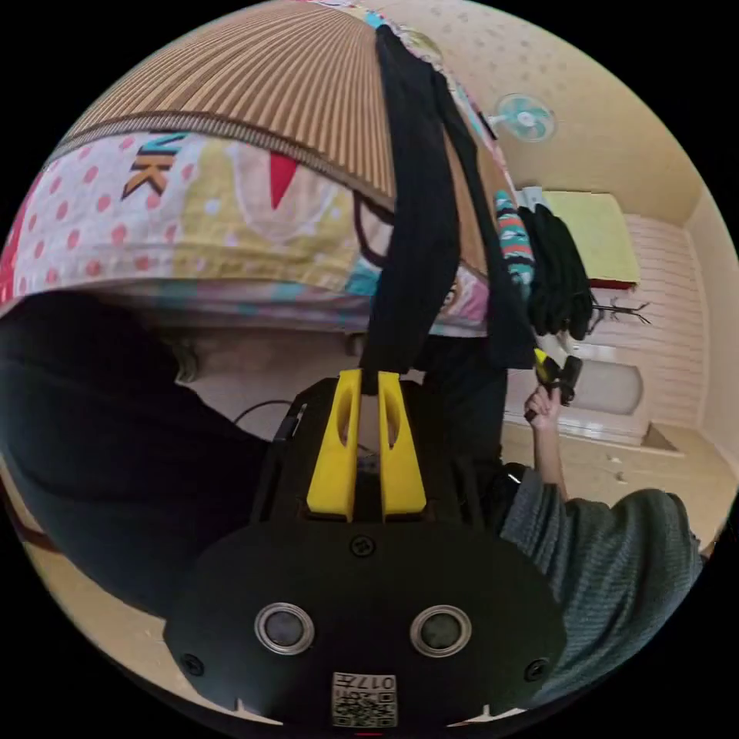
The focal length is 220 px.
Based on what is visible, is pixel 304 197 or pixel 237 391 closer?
pixel 304 197

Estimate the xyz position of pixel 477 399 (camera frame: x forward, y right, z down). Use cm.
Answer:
(56.3, 28.6, 5.7)

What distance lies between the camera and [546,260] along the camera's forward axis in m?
0.511

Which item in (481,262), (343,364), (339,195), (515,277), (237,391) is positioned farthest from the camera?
(343,364)

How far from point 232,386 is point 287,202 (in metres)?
0.815

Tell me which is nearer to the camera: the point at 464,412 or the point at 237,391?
the point at 464,412

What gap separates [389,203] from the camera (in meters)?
0.169

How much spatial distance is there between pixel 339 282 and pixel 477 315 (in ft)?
1.161

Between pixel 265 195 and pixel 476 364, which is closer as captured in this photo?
pixel 265 195

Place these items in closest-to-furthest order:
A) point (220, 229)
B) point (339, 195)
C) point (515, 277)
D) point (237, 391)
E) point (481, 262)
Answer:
point (220, 229)
point (339, 195)
point (481, 262)
point (515, 277)
point (237, 391)

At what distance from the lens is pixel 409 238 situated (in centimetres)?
19.3

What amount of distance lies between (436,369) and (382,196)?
53.2 cm

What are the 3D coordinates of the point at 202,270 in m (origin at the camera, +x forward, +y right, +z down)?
(0.103, -0.112, -0.070)

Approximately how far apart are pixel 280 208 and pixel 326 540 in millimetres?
176

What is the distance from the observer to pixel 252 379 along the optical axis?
795 millimetres

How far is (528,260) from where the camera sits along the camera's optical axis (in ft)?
1.741

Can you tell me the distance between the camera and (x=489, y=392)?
56.2cm

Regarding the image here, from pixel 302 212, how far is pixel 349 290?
3.55 inches

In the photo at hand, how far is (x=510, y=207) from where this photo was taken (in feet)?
1.763

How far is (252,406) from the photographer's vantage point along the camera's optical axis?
813 millimetres

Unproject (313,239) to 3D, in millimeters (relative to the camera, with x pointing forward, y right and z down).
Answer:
(140, -46, -105)

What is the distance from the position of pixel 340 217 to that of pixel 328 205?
0.015 m

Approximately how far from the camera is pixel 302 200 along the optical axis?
0.117m
